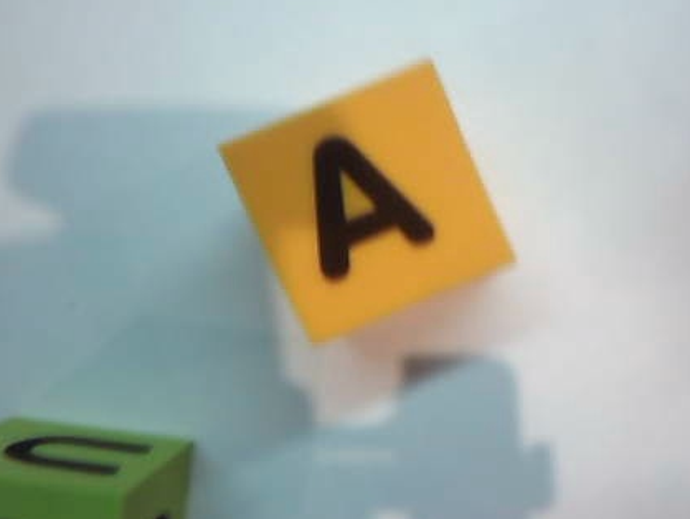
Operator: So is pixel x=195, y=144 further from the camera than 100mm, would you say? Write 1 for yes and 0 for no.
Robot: 1
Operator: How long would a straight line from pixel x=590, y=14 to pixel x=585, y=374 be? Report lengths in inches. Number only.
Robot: 4.0
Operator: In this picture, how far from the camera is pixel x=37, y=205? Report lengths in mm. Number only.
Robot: 226
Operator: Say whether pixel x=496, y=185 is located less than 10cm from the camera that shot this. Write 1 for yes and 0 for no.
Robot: 0
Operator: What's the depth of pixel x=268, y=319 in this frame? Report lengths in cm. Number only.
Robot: 21.8
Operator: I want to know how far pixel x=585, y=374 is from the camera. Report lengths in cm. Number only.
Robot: 20.6
